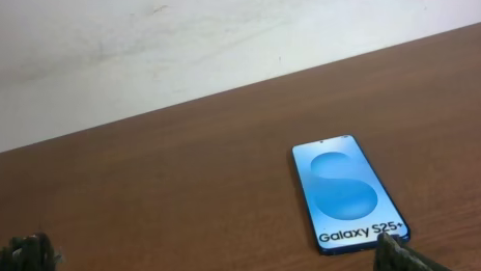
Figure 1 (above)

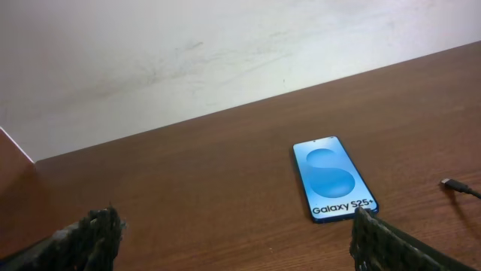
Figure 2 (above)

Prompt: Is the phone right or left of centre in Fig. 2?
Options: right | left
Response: right

